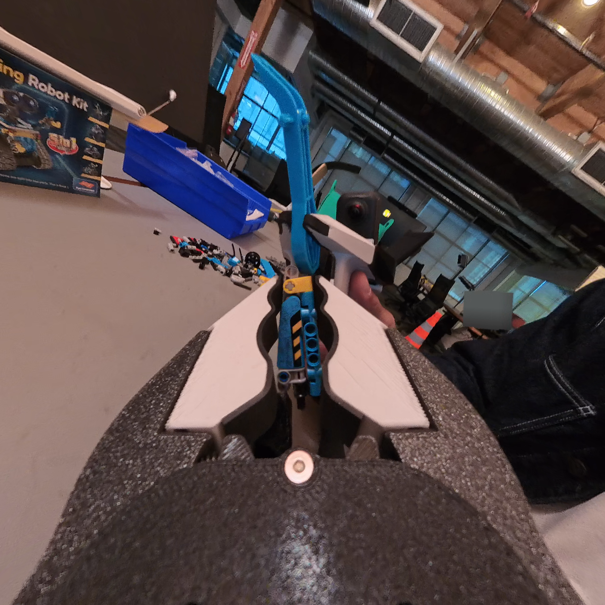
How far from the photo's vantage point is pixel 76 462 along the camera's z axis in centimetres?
13.7

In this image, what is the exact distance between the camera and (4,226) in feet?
0.783

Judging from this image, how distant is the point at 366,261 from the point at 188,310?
0.715 ft

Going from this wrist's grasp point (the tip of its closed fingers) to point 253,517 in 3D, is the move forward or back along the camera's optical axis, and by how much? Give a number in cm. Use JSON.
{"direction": "back", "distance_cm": 10.8}

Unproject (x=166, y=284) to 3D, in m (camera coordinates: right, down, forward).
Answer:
(-0.165, -0.022, 0.307)

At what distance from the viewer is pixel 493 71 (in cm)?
308.4

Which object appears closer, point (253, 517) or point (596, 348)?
point (253, 517)

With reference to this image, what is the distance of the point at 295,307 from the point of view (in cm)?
12.9

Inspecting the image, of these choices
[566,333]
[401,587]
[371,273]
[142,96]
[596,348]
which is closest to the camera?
[401,587]

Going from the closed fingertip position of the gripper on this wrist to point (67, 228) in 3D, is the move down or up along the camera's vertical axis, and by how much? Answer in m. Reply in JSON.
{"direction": "up", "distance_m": 0.069}

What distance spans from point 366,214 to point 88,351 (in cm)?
26.6

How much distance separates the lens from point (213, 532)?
4.3 cm

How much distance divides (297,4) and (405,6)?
2453 mm

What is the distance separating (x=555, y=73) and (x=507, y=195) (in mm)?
1790

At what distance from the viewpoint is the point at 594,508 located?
22.1 centimetres

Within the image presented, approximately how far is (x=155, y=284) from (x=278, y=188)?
11.475ft

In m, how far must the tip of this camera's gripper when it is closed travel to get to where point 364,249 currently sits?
0.043

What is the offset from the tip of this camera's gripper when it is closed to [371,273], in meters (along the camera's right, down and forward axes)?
(0.052, -0.007, 0.037)

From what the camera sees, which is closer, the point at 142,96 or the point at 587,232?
the point at 142,96

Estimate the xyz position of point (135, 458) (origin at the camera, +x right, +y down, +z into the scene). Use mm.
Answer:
(-37, 35, 56)

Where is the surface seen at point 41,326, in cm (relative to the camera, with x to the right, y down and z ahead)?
(-18.9, 1.7, 18.4)

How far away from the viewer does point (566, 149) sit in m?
2.752

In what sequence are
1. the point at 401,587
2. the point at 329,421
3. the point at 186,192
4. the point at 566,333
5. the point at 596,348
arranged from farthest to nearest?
the point at 186,192 > the point at 566,333 > the point at 596,348 > the point at 329,421 > the point at 401,587

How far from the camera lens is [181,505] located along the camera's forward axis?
0.046 metres

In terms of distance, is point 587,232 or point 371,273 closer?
point 371,273

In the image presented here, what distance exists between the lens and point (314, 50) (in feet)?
15.409

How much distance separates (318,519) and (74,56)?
0.500m
